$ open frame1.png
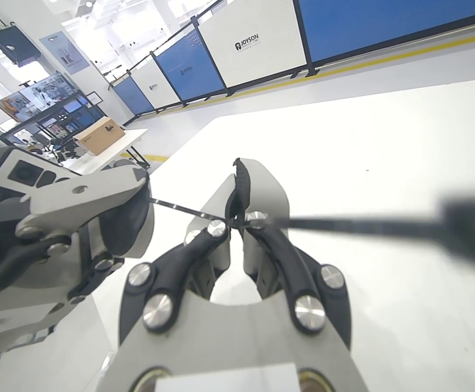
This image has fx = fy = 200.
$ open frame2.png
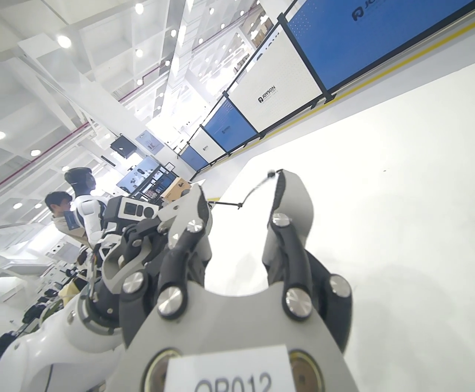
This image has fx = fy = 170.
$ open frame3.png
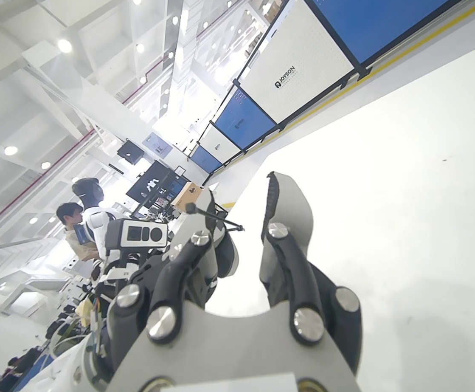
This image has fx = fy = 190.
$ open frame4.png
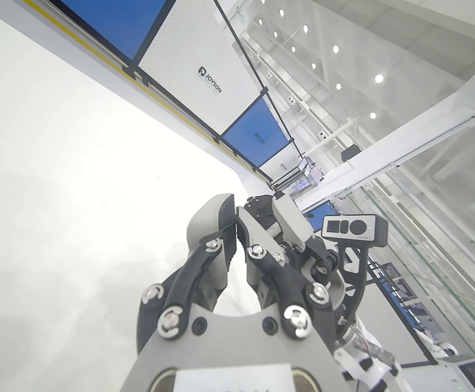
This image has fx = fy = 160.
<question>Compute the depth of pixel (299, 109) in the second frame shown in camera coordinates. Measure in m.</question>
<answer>2.31 m.</answer>
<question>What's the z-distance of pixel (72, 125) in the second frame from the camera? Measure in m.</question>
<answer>Its depth is about 3.77 m.</answer>
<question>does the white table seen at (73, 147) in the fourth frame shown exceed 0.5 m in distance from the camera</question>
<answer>No.</answer>
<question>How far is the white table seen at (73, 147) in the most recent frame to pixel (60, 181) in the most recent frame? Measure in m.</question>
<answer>My estimate is 0.06 m.</answer>
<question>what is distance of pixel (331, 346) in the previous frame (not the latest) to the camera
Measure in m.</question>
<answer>It's about 0.05 m away.</answer>
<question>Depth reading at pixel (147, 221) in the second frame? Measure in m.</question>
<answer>I'd say 0.16 m.</answer>
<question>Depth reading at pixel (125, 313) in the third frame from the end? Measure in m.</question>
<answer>0.06 m from the camera.</answer>
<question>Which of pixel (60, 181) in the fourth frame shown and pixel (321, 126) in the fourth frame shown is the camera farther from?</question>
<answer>My answer is pixel (321, 126) in the fourth frame shown.</answer>
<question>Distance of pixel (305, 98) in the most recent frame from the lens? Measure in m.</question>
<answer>Approximately 4.05 m.</answer>
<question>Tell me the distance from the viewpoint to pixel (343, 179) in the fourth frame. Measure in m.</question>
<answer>Depth: 2.53 m.</answer>
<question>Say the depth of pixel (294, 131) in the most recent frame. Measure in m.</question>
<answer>Somewhere near 4.13 m.</answer>
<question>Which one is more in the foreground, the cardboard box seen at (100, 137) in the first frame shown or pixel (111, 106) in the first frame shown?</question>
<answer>The cardboard box seen at (100, 137) in the first frame shown is closer.</answer>
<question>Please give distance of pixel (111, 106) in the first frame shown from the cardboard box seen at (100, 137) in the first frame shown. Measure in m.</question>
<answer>approx 2.91 m</answer>
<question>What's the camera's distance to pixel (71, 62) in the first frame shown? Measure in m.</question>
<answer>That's 3.00 m.</answer>
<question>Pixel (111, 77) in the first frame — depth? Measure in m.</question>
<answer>3.84 m or so.</answer>
